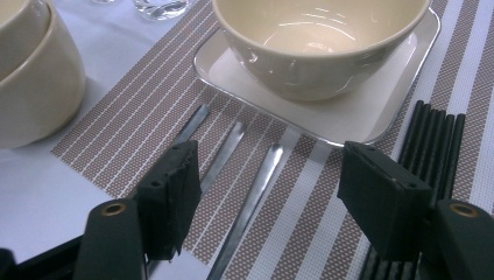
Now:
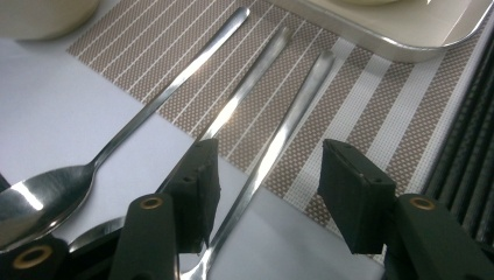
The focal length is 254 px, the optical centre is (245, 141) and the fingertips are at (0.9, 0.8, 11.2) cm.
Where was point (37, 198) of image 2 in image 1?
out of view
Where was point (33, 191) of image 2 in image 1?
out of view
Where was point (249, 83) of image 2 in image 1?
[211, 176]
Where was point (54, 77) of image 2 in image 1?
[38, 179]
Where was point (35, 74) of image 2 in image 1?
[22, 177]
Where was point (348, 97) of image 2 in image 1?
[296, 185]
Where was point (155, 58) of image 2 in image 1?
[129, 156]
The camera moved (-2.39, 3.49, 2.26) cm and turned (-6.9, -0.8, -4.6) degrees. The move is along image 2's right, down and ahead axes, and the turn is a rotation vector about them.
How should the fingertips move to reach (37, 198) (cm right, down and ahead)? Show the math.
Same point in image 1: out of view, so can't triangulate
Depth ≈ 12.2 cm
Right of the camera = (x − centre x) × depth ÷ focal length = (37 − 245) × 12.2 ÷ 254 = -10.0 cm
Down from the camera = (y − centre y) × depth ÷ focal length = (198 − 141) × 12.2 ÷ 254 = 2.7 cm
From the fingertips = (right, down, depth) − fingertips = (-10.0, 2.7, 12.2) − (0.9, 0.8, 11.2) = (-10.9, 1.9, 1.0) cm
Between the fingers? no
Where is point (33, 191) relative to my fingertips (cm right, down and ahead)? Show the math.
Same point in image 1: out of view, so can't triangulate
Depth ≈ 12.4 cm
Right of the camera ≈ -10.5 cm
Down from the camera ≈ 2.5 cm
From the fingertips = (right, down, depth) − fingertips = (-10.5, 2.5, 12.4) − (0.9, 0.8, 11.2) = (-11.4, 1.7, 1.2) cm
Between the fingers? no
